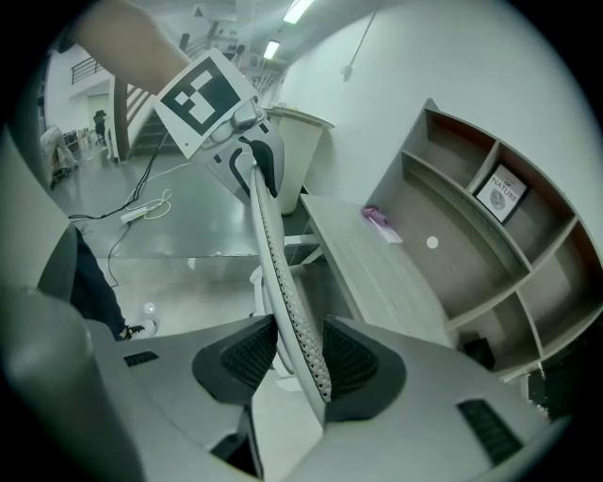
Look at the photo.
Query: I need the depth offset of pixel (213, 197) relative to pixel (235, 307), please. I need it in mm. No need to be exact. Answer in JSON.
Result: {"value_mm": 259}
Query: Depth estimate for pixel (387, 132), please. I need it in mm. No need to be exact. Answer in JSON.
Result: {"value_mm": 621}
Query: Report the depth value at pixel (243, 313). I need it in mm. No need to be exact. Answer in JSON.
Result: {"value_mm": 811}
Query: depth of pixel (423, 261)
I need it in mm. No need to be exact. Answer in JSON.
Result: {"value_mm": 503}
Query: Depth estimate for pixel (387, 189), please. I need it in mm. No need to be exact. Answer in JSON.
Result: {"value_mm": 608}
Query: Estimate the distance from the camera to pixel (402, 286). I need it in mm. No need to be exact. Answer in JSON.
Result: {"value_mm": 399}
